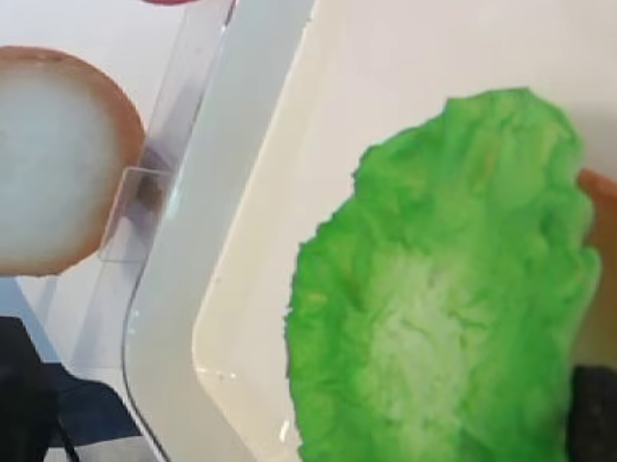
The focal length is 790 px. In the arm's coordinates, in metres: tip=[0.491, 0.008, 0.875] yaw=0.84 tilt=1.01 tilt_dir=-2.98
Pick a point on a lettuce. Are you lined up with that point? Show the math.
Lettuce: at (440, 362)
Spot straight below the gripper: (385, 416)
Offset right in the image ≈ 0.012 m
Offset up in the image ≈ 0.009 m
Image right, in the arm's axes = (cos(yaw), sin(yaw)) = (cos(0.84), sin(0.84)) = (0.667, 0.745)
Image up, in the arm's axes = (-sin(yaw), cos(yaw)) = (-0.745, 0.667)
Move = offset right × image right + offset up × image up = 0.012 × (0.667, 0.745) + 0.009 × (-0.745, 0.667) = (0.001, 0.015) m
Goal = tip + move = (0.491, 0.008) + (0.001, 0.015) = (0.492, 0.023) m
Distance to move = √(0.001² + 0.015²) = 0.015 m
Lined up (within 0.02 m)? 0.015 < 0.02, so yes
